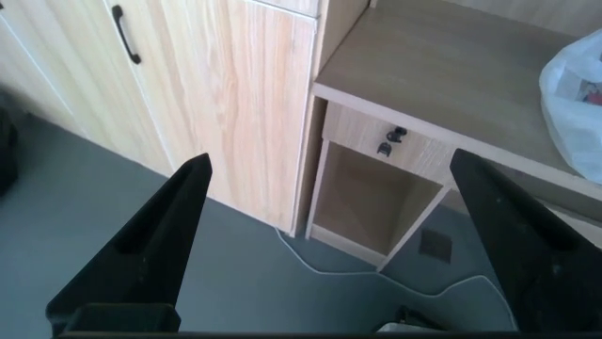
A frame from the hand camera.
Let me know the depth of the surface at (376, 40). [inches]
25.6

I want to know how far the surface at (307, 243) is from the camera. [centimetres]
112.7

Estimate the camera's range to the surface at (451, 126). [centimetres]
51.2

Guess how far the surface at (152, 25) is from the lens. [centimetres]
61.5

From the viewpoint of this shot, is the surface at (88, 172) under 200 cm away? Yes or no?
yes

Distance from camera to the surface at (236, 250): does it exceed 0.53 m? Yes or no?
yes

